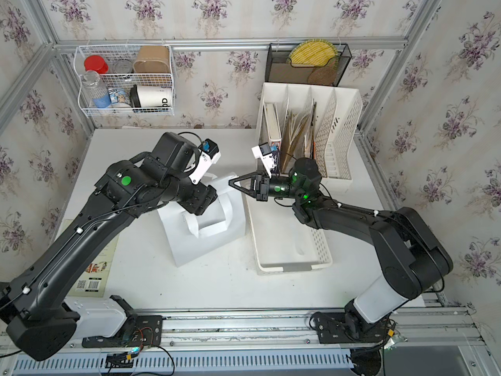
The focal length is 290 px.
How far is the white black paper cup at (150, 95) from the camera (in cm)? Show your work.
Edge pixels: (129, 95), (171, 95)
True size ~ 13.7 cm
Size in pixels = 171 - 129 = 42 px
Depth = focal length * true size / size in pixels = 290 * 13.7 / 42 = 94.6 cm
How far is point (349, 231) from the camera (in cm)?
58.2
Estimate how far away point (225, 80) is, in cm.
110.6
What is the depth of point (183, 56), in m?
1.04
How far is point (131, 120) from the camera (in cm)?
124.1
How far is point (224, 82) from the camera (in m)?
1.11
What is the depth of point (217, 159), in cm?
61.0
